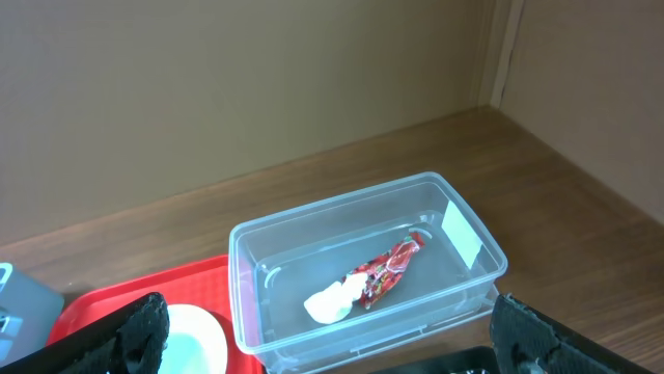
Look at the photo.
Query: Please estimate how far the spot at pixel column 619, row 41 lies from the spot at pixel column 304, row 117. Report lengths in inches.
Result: 20.5 in.
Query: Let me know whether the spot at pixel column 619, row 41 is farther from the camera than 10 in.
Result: Yes.
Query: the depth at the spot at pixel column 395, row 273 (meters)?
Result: 0.475 m.
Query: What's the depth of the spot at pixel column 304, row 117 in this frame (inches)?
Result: 26.6 in.
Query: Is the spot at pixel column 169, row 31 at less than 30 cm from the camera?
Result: No.
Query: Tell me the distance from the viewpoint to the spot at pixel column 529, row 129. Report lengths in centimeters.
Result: 70.6 cm.
